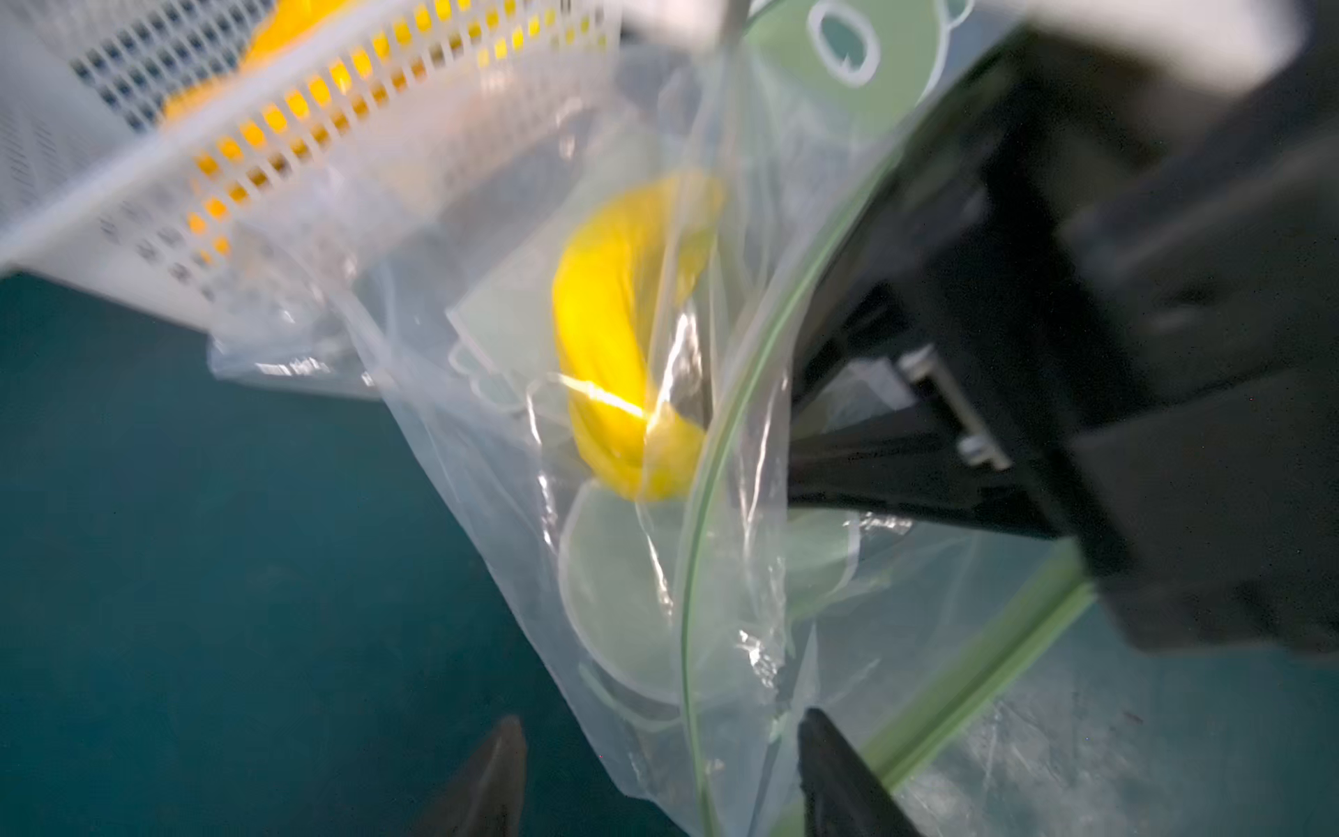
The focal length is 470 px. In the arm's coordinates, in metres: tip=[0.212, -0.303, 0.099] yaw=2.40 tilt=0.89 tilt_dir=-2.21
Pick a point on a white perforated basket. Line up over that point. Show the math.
White perforated basket: at (127, 193)
Spot straight below the gripper: (692, 677)
Error right in the picture ≈ -0.195 m
Error up in the picture ≈ 0.152 m
Picture right, in the arm's axes = (cos(yaw), sin(yaw)) = (cos(2.40), sin(2.40)) = (-0.737, 0.675)
Picture up, in the arm's axes = (-sin(yaw), cos(yaw)) = (-0.675, -0.737)
Move = error right × picture right + error up × picture up = -0.195 × (-0.737, 0.675) + 0.152 × (-0.675, -0.737) = (0.041, -0.244) m
New position = tip + move = (0.212, -0.303) + (0.041, -0.244) = (0.253, -0.547) m
Distance to move = √(0.041² + (-0.244)²) = 0.247 m
Lined up before the move (within 0.02 m)? 0.247 ≥ 0.02, so no
